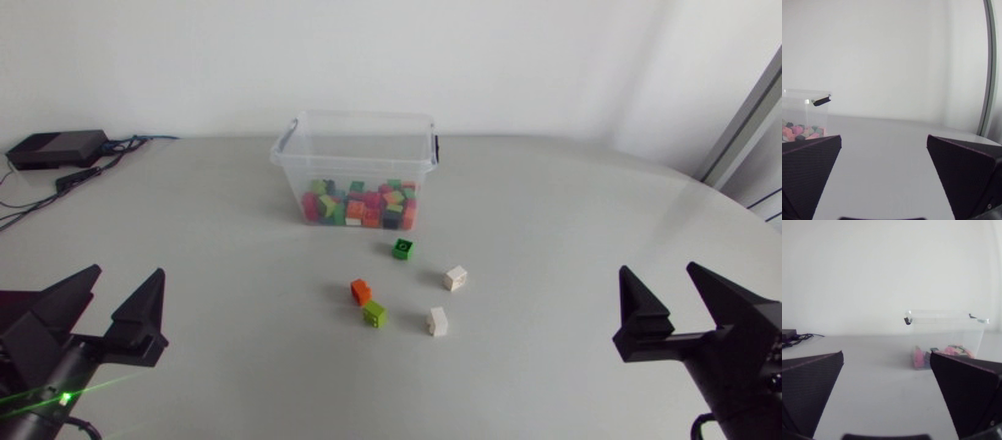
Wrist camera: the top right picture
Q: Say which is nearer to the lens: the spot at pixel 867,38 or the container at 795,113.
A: container at 795,113
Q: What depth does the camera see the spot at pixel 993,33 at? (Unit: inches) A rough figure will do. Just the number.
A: 19
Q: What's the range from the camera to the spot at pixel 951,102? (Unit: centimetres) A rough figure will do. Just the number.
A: 83
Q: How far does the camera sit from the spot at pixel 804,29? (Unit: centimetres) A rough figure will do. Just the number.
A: 65
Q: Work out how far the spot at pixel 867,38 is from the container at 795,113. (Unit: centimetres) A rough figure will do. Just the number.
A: 56
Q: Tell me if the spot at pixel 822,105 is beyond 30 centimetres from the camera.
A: yep
